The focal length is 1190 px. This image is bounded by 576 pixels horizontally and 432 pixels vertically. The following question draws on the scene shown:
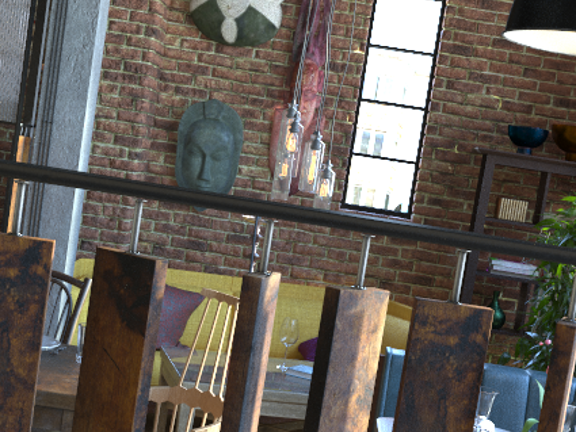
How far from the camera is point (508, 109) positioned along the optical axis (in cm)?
676

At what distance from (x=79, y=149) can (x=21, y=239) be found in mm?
4509

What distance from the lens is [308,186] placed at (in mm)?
5182

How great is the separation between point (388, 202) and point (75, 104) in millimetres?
2243

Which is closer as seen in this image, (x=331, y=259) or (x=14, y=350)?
(x=14, y=350)

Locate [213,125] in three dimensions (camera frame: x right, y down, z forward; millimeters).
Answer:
(-416, -502, 6726)

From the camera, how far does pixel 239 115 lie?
268 inches

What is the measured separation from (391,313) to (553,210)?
3.64 feet

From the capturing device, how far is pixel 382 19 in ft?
22.6

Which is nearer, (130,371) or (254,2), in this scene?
(130,371)

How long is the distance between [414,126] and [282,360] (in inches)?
75.0

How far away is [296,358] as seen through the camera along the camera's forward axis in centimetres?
653

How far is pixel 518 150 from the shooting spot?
6.47 meters

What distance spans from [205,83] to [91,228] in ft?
3.45

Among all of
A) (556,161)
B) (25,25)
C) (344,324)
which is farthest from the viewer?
(556,161)

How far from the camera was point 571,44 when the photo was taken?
336 centimetres

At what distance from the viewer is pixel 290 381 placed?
515cm

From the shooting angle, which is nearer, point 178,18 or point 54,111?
point 54,111

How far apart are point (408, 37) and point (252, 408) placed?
20.1 ft

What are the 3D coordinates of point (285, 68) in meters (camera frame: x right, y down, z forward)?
(-0.02, -0.83, 6.79)

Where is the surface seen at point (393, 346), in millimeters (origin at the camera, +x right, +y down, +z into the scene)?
(557, 686, 6247)

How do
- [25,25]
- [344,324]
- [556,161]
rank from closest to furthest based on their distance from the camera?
[344,324], [25,25], [556,161]

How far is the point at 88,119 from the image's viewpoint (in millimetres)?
5411
